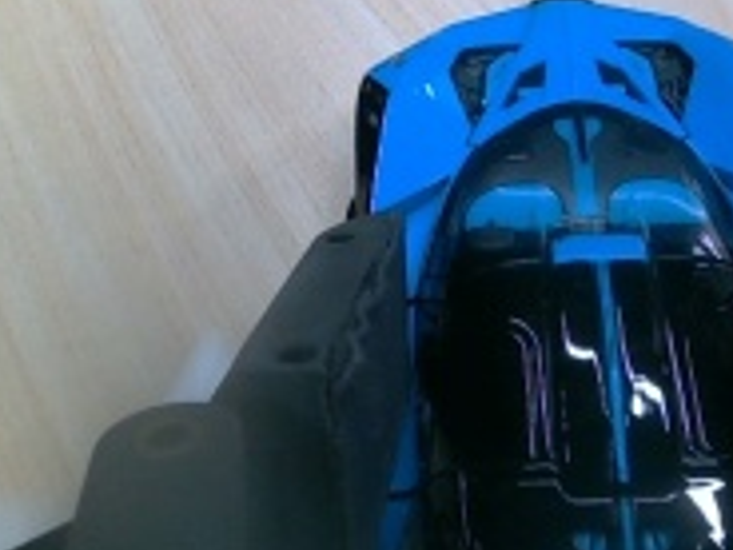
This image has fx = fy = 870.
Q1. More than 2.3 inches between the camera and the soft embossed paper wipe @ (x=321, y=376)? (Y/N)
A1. The camera can't see the soft embossed paper wipe from here.

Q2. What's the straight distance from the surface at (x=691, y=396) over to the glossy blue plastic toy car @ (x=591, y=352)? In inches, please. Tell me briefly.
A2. approx 0.4 inches

